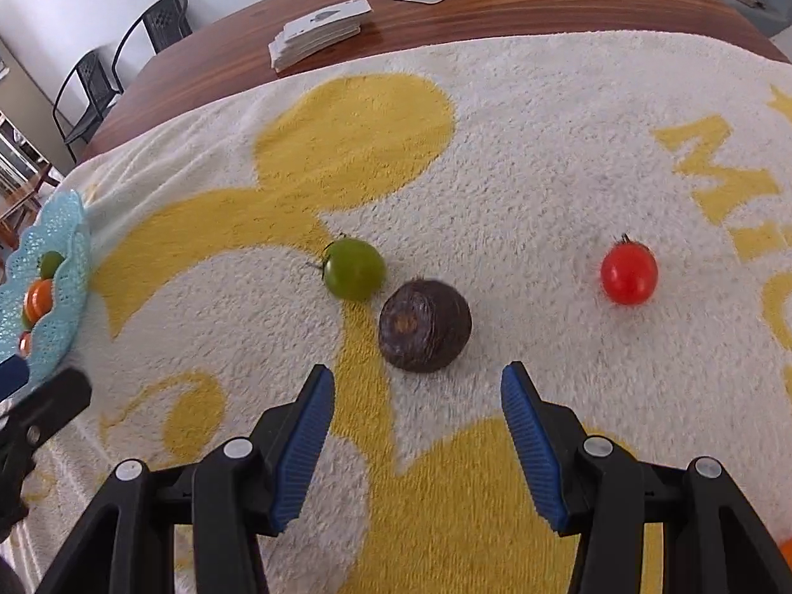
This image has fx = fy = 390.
Q: Estimate the brown fuzzy fruit's real width, not how big it looks in the image. I need it in cm.
A: Roughly 3.9 cm
Q: Depth to the red tomato at (628, 267), please. I need it in cm.
A: Roughly 14.6 cm
